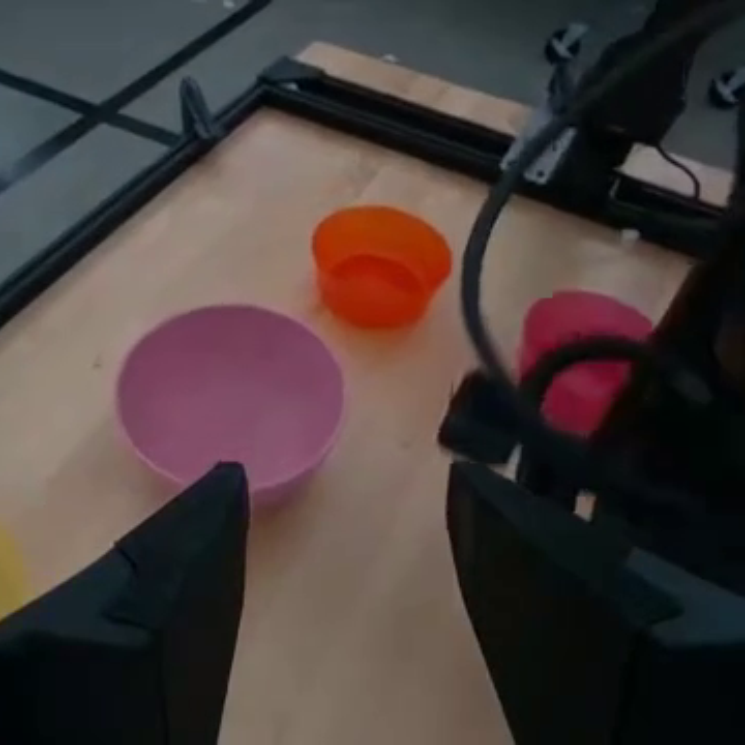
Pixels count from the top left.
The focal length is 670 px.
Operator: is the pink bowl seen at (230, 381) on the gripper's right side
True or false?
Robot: false
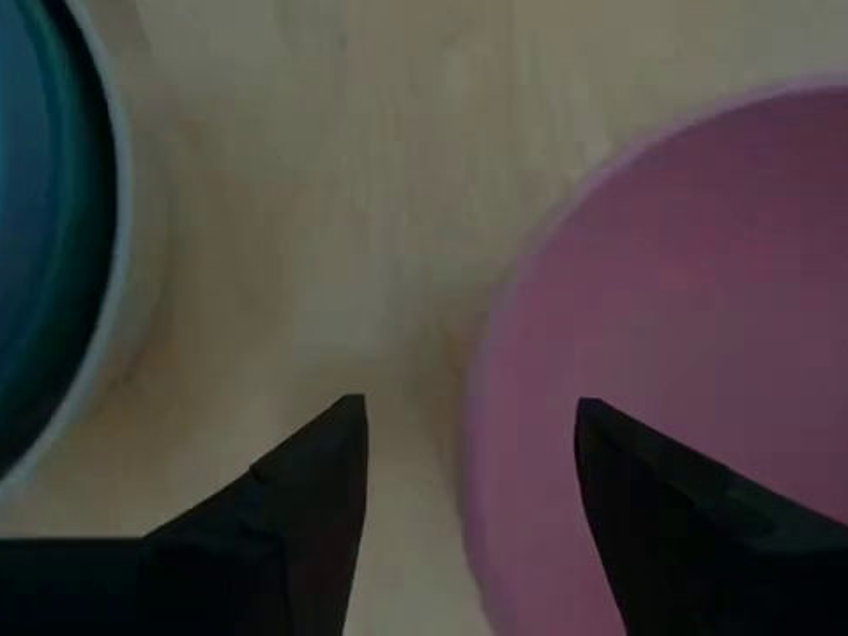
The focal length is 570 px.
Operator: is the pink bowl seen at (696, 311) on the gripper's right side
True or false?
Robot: true
